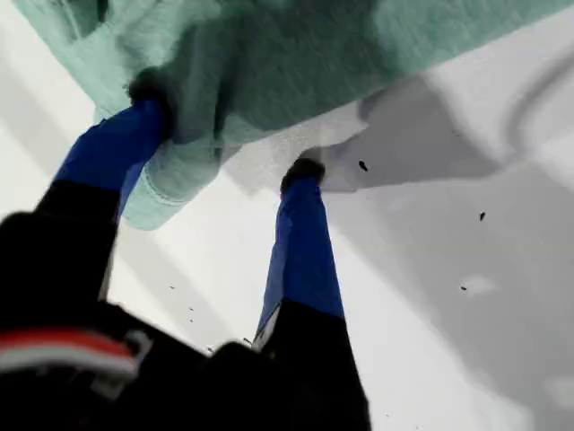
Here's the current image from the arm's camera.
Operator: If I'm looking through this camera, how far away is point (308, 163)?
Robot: 15.9 cm
